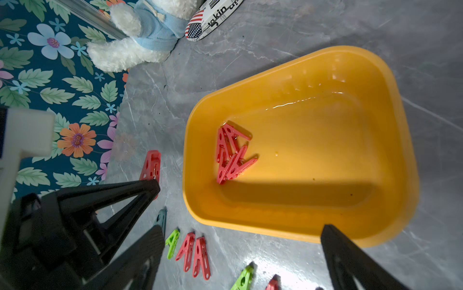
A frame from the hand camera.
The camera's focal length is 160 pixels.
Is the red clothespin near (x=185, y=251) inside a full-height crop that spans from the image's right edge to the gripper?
No.
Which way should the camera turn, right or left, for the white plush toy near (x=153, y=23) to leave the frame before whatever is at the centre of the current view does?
Right.
